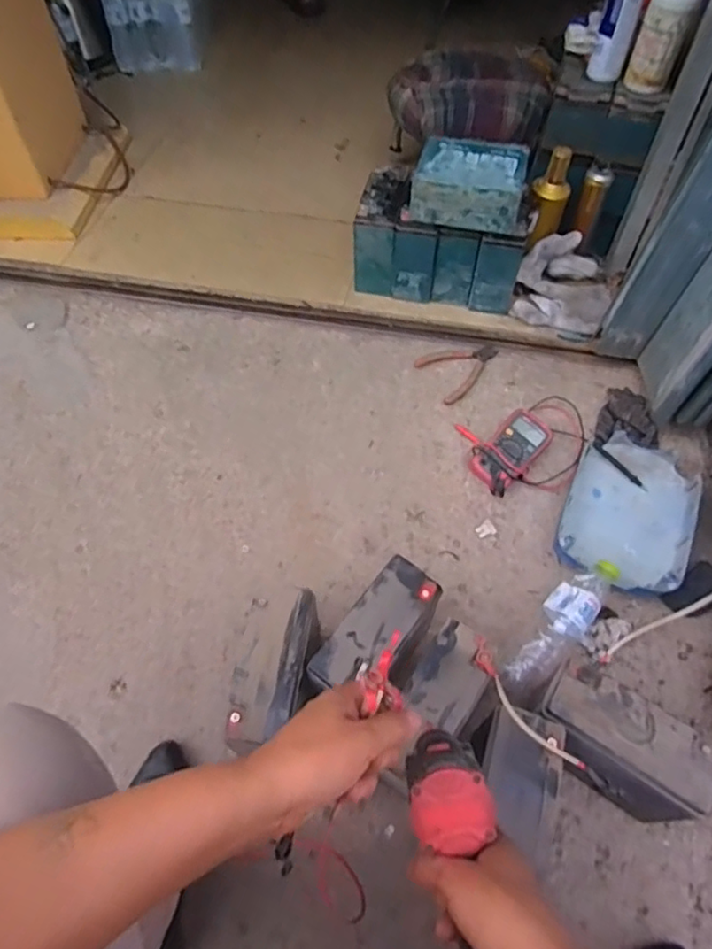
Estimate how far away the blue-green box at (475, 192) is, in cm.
100.6
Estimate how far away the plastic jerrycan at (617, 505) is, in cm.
89.8
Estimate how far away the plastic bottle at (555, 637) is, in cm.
79.9
